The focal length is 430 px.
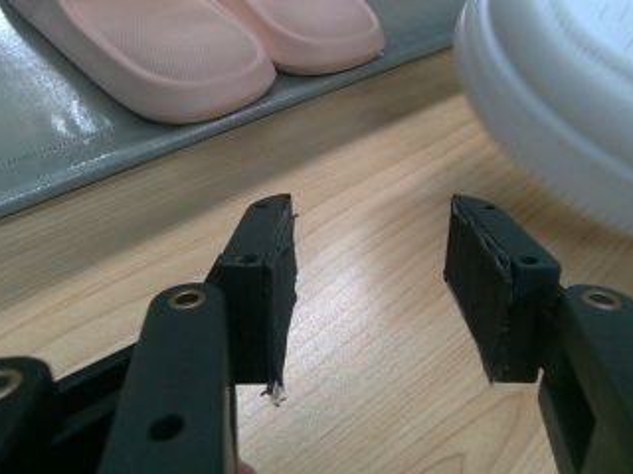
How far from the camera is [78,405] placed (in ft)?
0.226

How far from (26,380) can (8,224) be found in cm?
16.8

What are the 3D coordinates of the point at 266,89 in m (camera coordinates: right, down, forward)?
(-0.028, -0.082, 0.242)

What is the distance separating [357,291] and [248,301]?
12.1 cm

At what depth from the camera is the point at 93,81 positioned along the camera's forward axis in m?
0.238

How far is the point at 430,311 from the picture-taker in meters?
0.197

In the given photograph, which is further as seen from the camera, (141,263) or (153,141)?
(153,141)

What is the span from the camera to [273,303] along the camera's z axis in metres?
0.085

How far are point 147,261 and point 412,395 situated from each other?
0.419ft

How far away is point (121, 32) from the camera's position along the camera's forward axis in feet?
0.749

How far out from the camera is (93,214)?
20.5cm

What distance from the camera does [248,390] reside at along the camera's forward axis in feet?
0.551

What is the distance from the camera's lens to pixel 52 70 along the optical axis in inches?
9.92

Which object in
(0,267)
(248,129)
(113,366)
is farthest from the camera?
(248,129)

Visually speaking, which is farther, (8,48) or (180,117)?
(8,48)

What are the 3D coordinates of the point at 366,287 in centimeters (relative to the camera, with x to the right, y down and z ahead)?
(2.4, 2.4, 20.0)

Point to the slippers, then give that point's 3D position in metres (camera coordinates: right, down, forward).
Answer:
(200, 38), at (-0.062, -0.107, 0.234)

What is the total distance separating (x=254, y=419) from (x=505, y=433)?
101 millimetres
